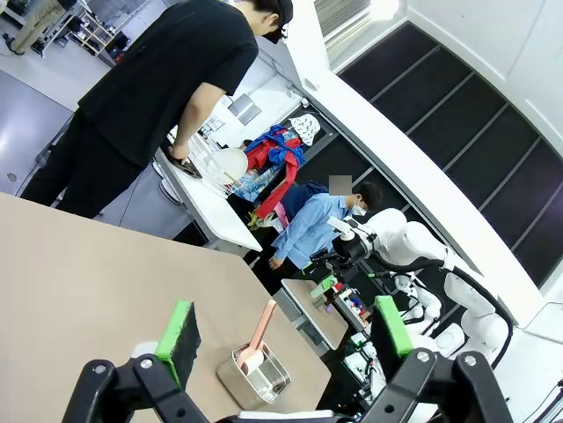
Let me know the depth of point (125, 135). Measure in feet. Around 3.2 ft
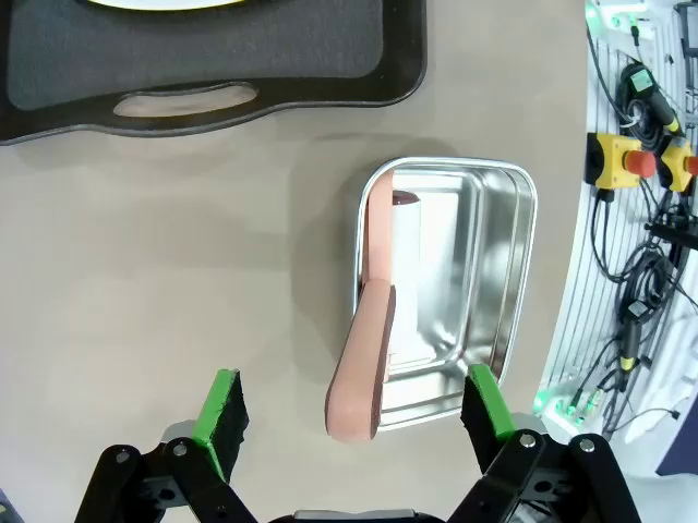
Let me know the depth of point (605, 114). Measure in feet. Around 1.6 ft
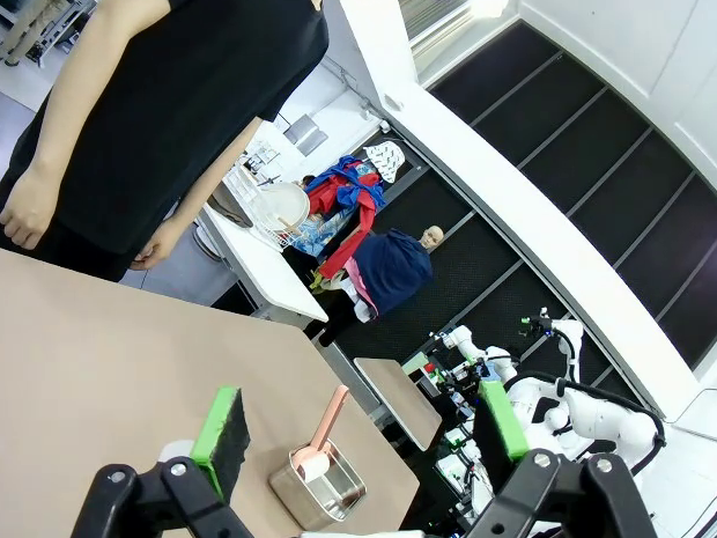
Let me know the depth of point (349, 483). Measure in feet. Around 2.2 ft
